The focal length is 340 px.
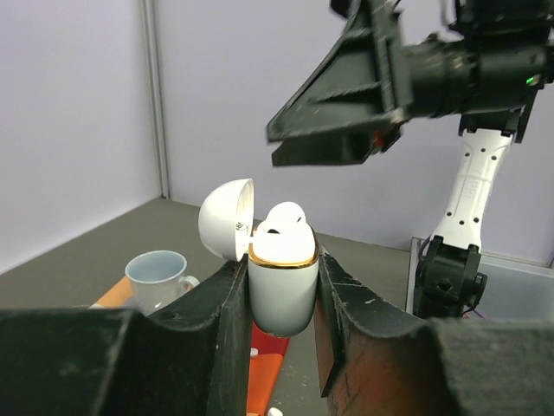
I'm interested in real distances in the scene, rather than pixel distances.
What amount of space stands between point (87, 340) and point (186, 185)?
101.6 centimetres

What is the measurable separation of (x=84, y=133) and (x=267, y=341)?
2.047 ft

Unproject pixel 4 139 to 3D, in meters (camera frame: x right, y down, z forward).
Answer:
(-0.507, -0.126, 0.613)

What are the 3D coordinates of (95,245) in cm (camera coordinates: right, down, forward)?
(-40.4, 8.1, 73.0)

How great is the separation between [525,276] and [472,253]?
0.355 metres

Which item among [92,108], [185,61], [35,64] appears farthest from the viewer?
[185,61]

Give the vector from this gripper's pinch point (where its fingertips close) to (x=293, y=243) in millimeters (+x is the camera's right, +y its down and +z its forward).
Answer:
(3, -7, -36)

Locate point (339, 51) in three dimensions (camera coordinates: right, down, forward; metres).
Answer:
(0.039, -0.105, 0.226)

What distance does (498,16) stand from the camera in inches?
9.19

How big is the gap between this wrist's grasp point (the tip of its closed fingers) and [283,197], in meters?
0.757

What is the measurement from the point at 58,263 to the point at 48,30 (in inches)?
17.89

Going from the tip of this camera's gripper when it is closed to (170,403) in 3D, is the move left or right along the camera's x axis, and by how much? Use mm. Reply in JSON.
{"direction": "left", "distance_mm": 18}

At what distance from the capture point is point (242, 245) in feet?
0.381

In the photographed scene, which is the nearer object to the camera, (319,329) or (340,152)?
(319,329)

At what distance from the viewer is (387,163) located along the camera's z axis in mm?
778

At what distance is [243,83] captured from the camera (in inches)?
32.91

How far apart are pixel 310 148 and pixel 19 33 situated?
63.8cm

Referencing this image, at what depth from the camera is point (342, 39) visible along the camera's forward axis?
8.70 inches

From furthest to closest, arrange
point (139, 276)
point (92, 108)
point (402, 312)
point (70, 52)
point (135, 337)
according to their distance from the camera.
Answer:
point (92, 108) > point (70, 52) > point (139, 276) > point (402, 312) > point (135, 337)

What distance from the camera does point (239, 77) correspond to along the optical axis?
83.4 centimetres

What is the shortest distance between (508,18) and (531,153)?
555mm

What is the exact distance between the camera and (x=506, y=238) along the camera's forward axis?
74.0 centimetres

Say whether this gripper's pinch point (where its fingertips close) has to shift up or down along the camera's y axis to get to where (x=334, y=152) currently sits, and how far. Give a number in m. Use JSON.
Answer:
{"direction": "up", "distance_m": 0.069}

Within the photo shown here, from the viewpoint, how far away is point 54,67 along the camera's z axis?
67.1 cm

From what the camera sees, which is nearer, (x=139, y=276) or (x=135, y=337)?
(x=135, y=337)

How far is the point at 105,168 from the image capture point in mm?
832
